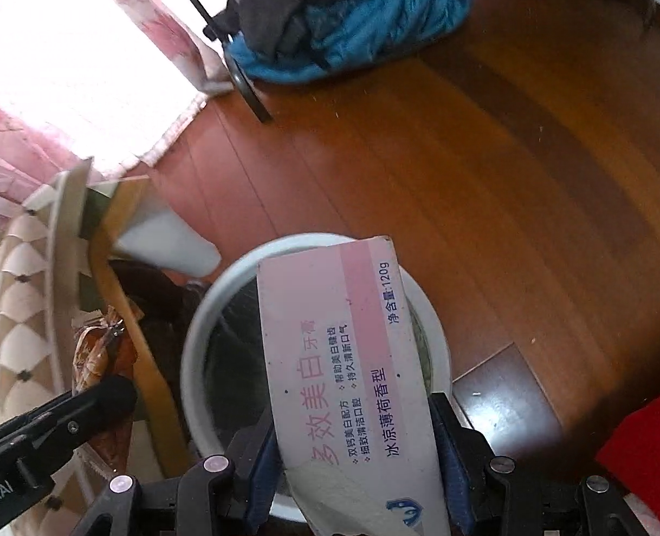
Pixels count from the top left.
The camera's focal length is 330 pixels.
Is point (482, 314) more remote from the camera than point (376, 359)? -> yes
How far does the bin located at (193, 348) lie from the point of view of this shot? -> 29.6 centimeters
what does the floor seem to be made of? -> it looks like it's made of reddish-brown wood boards.
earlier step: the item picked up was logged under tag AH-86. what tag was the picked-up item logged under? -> it was logged under tag AH-86.
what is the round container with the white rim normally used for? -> holding trash
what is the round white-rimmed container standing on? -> the wooden floor
